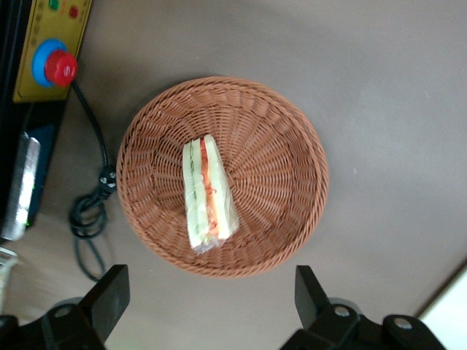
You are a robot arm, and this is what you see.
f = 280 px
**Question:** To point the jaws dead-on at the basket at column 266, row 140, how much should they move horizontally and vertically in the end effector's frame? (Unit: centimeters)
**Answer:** Right by 5.9 cm and up by 6.6 cm.

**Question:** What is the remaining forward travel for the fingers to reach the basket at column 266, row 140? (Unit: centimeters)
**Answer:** 26.2 cm.

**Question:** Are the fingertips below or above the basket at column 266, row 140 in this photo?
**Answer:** Below.

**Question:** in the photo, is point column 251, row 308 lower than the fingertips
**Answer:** Yes.

